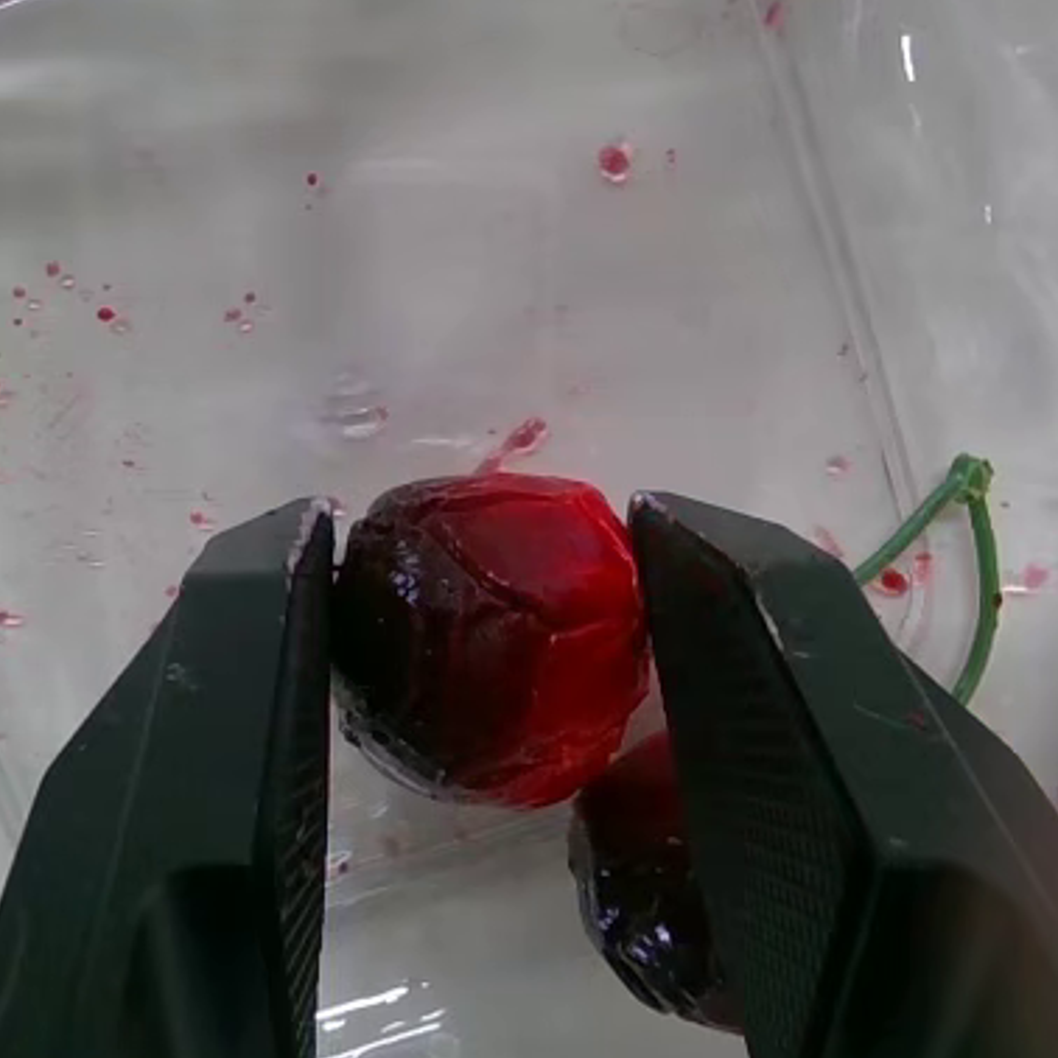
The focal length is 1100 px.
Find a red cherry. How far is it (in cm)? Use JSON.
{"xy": [488, 628], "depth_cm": 8.9}
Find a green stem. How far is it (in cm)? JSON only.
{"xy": [967, 480], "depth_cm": 11.1}
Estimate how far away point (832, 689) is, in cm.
6.6
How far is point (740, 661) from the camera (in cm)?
7.4
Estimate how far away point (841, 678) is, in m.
0.07
